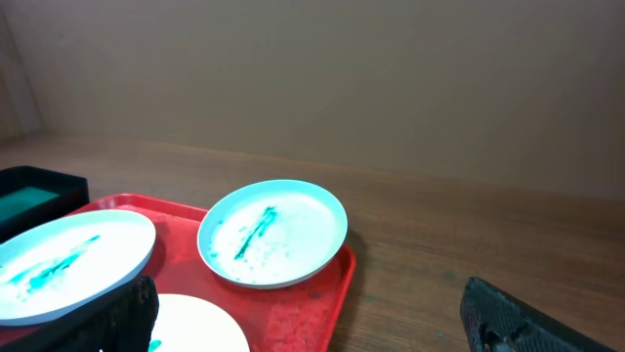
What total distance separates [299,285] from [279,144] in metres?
0.383

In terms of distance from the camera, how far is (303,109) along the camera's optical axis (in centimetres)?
62.4

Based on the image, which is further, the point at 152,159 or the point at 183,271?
the point at 152,159

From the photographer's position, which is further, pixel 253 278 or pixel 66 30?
pixel 66 30

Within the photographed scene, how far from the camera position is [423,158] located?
0.588 metres

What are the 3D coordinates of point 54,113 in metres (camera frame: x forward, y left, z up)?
(0.856, 0.697, 0.166)

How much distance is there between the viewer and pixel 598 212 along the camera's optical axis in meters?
0.480

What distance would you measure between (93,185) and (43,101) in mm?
488

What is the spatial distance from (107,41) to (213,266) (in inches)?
25.07

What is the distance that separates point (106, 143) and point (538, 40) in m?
0.896

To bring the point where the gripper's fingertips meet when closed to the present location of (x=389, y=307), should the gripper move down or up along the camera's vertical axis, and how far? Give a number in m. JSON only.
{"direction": "down", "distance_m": 0.099}

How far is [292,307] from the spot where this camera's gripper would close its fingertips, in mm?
241

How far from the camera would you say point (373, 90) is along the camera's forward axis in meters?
0.567

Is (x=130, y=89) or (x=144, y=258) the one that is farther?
(x=130, y=89)

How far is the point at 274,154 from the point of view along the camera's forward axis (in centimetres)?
68.6

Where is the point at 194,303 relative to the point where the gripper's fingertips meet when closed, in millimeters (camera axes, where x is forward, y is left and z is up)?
(198, 106, -85)

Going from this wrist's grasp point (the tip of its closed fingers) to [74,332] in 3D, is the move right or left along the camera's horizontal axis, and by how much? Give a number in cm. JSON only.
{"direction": "left", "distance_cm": 4.7}

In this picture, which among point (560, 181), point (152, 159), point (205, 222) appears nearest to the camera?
point (205, 222)

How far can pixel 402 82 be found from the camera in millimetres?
546

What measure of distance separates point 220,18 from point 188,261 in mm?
462

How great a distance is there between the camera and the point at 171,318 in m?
0.291

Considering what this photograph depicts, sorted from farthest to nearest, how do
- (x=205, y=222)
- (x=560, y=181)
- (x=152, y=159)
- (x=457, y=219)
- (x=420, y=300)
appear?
(x=152, y=159)
(x=560, y=181)
(x=457, y=219)
(x=205, y=222)
(x=420, y=300)

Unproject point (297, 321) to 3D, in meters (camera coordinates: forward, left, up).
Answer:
(0.300, 0.012, -0.139)

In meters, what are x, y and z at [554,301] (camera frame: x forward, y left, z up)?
(0.324, -0.253, -0.131)

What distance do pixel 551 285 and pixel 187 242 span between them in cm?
43.0

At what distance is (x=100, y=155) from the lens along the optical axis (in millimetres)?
696

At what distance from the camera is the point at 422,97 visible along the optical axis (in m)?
0.546
